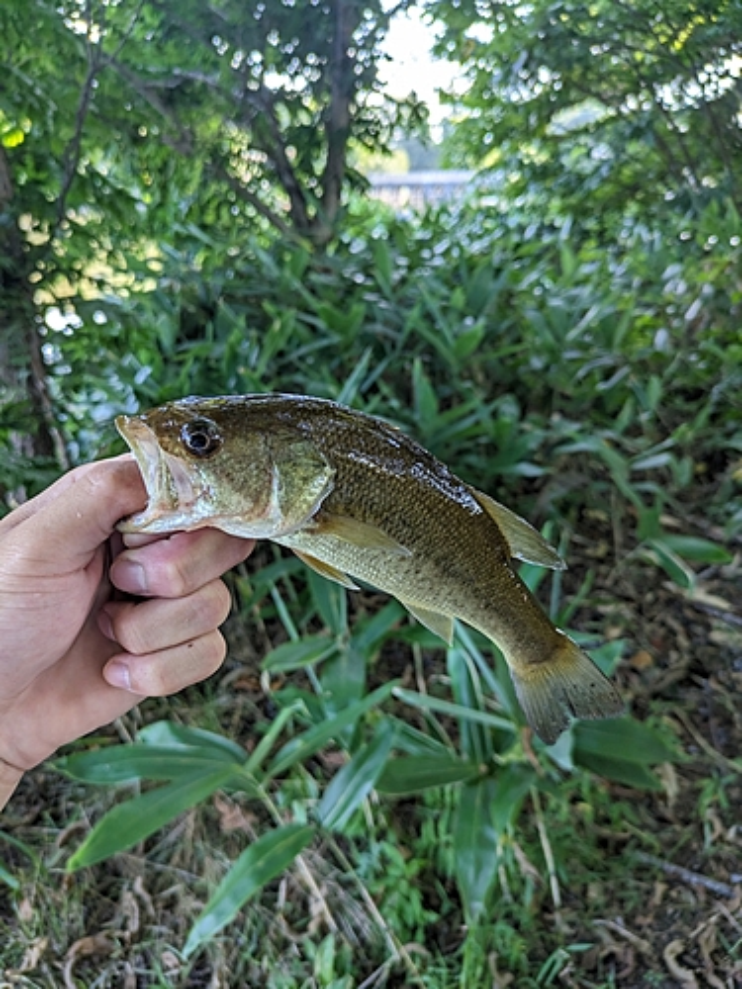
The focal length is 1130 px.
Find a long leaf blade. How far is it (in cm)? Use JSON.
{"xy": [145, 815], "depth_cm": 83.8}
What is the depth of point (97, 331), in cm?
106.1
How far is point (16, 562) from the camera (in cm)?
65.0
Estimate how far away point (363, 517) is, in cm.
58.7
